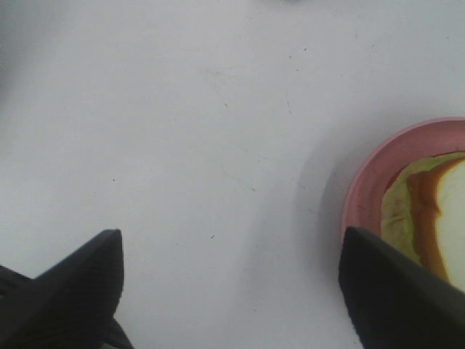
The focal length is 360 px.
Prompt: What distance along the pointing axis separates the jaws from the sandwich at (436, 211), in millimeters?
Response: 136 millimeters

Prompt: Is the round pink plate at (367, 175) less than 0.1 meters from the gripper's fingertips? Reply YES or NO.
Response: NO

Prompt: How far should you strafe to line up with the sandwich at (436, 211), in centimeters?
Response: right by 15.4 centimeters

